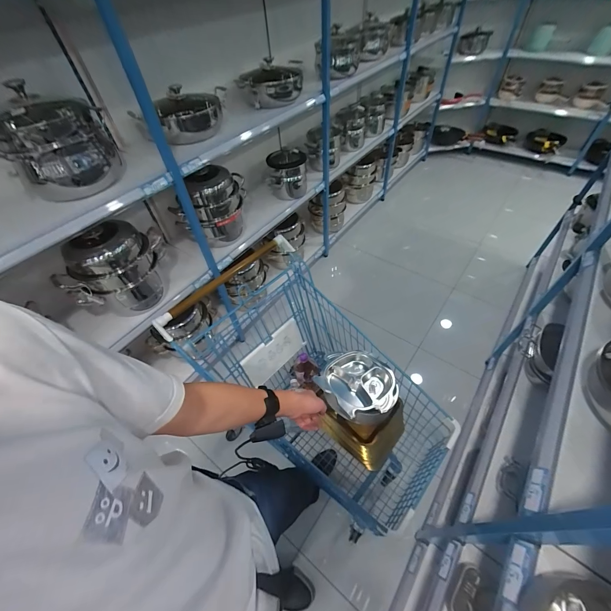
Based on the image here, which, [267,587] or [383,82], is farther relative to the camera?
[383,82]

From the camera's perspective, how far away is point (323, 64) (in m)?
1.522

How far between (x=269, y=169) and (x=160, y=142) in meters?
0.611

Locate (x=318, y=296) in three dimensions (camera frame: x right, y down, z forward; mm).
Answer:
(47, -32, 1008)

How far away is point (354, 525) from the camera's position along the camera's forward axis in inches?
44.05

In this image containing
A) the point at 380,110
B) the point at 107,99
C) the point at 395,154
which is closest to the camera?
the point at 107,99

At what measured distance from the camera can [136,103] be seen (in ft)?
3.084

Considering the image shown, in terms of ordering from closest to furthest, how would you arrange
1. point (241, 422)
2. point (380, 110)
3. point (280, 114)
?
point (241, 422) < point (280, 114) < point (380, 110)

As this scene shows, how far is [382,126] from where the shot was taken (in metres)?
2.102

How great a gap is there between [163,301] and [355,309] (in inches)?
63.48

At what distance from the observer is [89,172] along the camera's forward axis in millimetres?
883

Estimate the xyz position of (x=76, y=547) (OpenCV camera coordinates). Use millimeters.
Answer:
(-153, 161, 191)

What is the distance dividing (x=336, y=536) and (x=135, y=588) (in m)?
1.324

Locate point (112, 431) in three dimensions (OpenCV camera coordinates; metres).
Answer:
(-0.170, 0.111, 0.252)

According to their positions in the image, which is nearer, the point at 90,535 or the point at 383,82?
the point at 90,535

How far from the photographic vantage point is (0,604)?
153 millimetres

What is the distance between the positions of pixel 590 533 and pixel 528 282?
1.791m

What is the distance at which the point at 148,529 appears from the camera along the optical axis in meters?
0.245

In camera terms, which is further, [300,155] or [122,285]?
[300,155]

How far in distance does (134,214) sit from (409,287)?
1854 millimetres

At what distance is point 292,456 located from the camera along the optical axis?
40.11 inches

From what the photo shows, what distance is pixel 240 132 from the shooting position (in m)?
1.146

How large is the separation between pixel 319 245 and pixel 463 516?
1.738m
